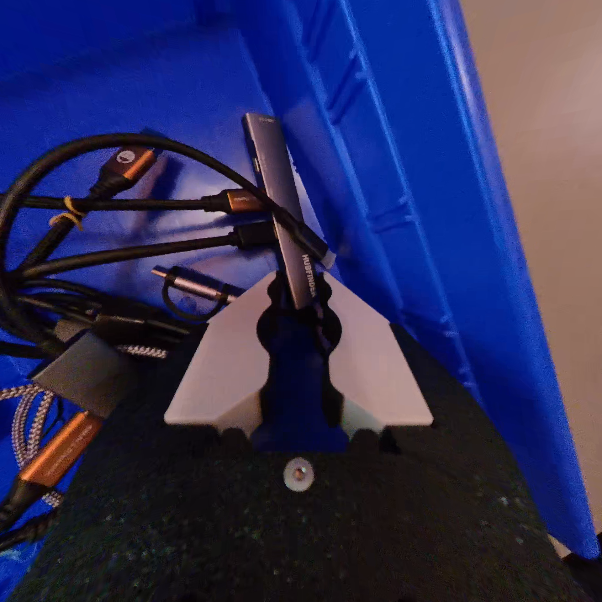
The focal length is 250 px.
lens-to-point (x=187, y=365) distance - 7.8 cm
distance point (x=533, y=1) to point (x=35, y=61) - 29.2 cm
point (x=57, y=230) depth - 9.7 cm
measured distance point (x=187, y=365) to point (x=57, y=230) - 7.8 cm
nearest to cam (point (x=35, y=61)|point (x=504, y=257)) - point (x=504, y=257)
